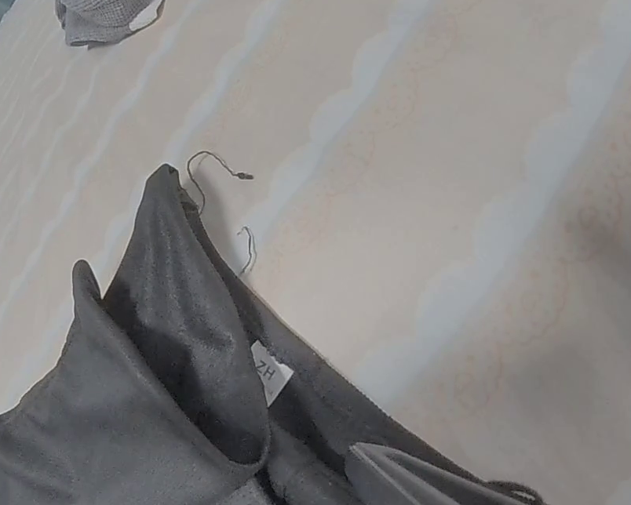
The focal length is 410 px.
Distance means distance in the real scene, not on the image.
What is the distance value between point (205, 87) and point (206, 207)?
0.243 ft

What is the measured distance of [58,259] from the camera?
0.230 m

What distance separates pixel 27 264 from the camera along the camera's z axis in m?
0.252

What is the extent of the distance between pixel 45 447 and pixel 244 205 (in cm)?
15.4

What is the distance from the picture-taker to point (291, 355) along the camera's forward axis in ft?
0.455

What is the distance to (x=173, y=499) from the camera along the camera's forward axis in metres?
0.117

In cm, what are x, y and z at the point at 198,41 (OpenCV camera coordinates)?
(-6.2, -12.7, 22.3)

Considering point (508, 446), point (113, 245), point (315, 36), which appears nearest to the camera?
point (508, 446)

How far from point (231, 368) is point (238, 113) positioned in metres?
0.120

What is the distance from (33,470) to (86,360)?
0.251 ft

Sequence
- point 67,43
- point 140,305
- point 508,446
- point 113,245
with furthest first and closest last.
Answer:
point 67,43
point 113,245
point 140,305
point 508,446

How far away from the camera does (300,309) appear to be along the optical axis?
146mm

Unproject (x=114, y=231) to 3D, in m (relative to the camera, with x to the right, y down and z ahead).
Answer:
(-0.110, -0.012, 0.208)

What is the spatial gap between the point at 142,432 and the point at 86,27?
0.308 m

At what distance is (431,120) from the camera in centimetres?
14.3

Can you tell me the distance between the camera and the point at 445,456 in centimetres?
11.1

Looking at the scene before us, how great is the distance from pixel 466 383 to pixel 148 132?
204mm

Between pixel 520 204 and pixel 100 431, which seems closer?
pixel 520 204

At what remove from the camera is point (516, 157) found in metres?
0.127

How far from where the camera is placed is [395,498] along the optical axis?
0.269 feet

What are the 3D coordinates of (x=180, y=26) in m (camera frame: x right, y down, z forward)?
(-0.080, -0.152, 0.240)

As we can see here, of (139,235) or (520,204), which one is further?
(139,235)

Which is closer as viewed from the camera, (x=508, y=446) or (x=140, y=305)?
(x=508, y=446)
